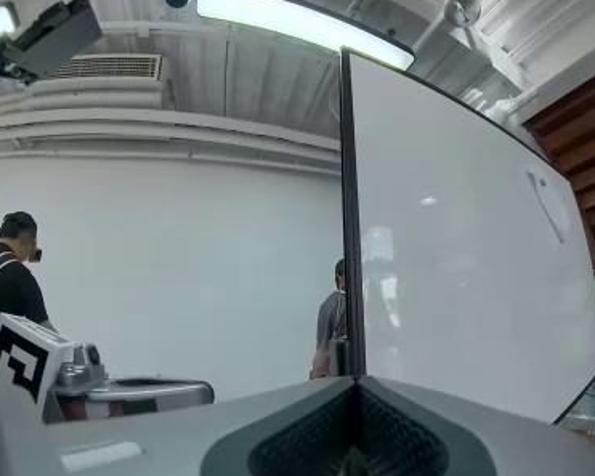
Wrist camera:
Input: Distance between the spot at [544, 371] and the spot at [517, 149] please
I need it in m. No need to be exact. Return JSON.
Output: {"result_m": 0.7}
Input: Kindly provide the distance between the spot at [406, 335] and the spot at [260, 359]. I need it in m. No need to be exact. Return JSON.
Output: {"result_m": 1.9}
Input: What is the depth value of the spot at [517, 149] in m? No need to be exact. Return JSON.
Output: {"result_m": 0.6}
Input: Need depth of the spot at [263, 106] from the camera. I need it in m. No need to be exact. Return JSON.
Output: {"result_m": 2.1}
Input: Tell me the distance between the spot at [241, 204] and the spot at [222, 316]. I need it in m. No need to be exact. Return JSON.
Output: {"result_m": 1.0}
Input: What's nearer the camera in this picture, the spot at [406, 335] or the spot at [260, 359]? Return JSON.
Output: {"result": "spot at [406, 335]"}
